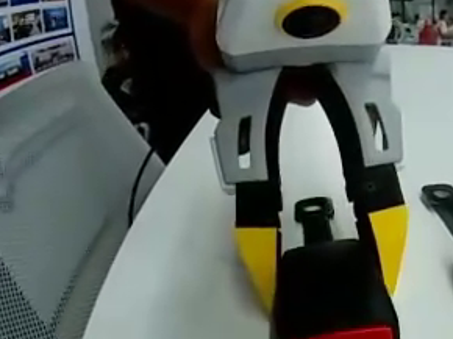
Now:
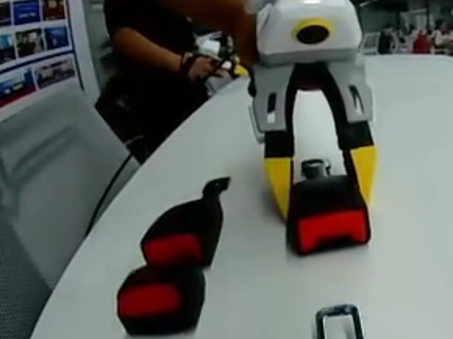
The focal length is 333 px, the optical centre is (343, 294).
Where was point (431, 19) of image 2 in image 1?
[436, 9]
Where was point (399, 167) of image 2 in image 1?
out of view
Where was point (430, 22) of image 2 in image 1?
[435, 12]
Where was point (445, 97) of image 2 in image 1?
out of view
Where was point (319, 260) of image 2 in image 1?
out of view
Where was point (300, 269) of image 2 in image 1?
out of view
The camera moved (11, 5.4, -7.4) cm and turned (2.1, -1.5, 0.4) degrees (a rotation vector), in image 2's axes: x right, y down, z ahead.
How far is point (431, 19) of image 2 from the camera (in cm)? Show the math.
Same point in image 1: (436, 9)
Lens distortion: too large to triangulate
Depth ≈ 369.2 cm
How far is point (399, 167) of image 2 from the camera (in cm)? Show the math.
Same point in image 1: out of view, so can't triangulate
Depth ≈ 30.9 cm
